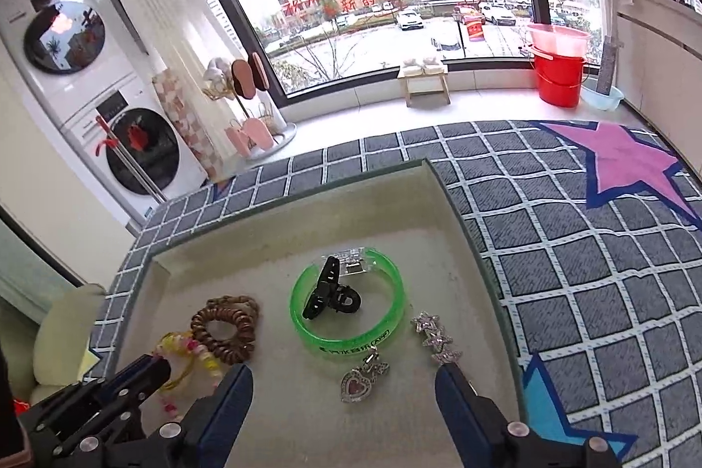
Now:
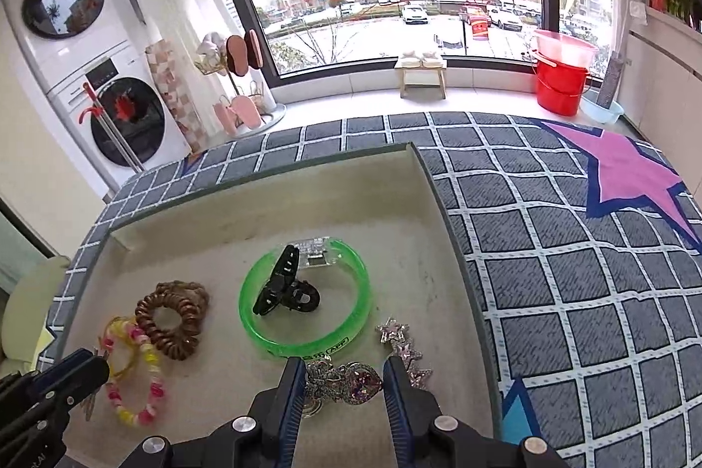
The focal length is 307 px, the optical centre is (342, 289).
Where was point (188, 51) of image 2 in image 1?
[194, 78]
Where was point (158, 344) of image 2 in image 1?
[216, 352]
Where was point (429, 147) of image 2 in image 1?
[441, 159]
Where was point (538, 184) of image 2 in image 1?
[541, 183]
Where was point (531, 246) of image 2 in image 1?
[538, 240]
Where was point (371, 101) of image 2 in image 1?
[378, 113]
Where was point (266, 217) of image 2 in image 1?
[303, 234]
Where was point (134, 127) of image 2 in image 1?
[148, 155]
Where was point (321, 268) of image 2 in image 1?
[360, 274]
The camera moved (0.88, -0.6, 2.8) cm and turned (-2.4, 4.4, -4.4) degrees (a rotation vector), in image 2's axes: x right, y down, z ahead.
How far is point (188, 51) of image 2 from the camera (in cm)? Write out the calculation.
In image 1: (194, 78)
Lens distortion: too large to triangulate
Depth by eye ≈ 115.9 cm
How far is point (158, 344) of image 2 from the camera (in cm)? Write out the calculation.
In image 1: (216, 352)
Lens distortion: too large to triangulate
Depth by eye ≈ 16.5 cm
